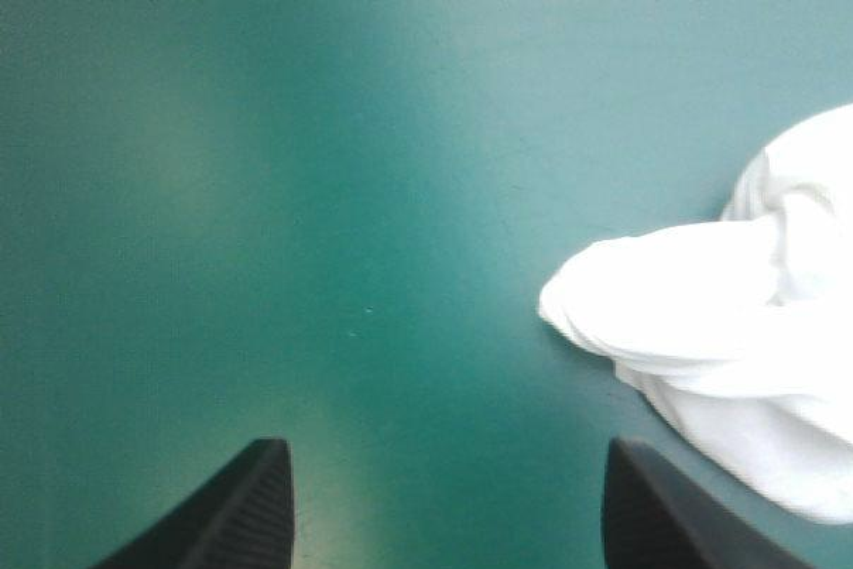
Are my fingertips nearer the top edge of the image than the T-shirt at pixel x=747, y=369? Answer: No.
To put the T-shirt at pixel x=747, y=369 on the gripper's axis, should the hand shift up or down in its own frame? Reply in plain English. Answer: Shift down.
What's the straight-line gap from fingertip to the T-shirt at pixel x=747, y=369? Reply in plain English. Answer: That's about 19.0 cm.
